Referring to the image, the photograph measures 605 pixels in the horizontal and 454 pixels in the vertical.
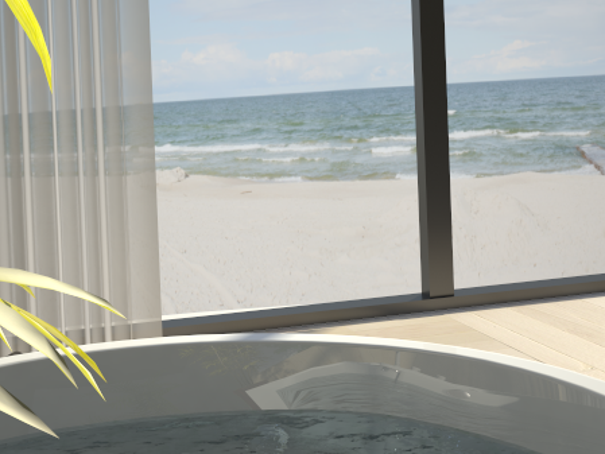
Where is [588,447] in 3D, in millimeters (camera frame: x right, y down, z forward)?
(490, 374, 2149)

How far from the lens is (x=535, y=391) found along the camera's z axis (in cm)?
226

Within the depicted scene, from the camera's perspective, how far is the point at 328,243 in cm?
1410

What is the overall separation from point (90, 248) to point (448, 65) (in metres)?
11.3

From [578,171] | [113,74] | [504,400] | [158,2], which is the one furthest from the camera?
[578,171]

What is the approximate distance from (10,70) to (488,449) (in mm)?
1453

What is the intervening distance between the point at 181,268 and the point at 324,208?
1797mm

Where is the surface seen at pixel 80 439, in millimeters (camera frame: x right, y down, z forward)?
(-435, 412, 2389)

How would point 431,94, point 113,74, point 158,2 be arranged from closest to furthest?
1. point 113,74
2. point 431,94
3. point 158,2

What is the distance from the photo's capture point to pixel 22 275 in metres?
0.55

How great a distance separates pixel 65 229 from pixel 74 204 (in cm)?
8

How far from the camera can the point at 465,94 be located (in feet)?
45.9

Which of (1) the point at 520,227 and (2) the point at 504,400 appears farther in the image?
(1) the point at 520,227

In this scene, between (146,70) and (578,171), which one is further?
(578,171)

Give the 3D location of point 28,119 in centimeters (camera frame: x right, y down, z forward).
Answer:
(-68, -27, 293)

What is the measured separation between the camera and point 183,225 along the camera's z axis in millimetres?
13753

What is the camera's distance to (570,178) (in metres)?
14.2

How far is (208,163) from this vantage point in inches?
540

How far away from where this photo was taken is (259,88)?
45.0 feet

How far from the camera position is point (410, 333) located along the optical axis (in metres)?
2.70

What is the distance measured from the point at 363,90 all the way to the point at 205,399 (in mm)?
11543

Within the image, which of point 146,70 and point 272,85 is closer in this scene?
point 146,70

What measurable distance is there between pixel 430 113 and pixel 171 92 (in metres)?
10.4
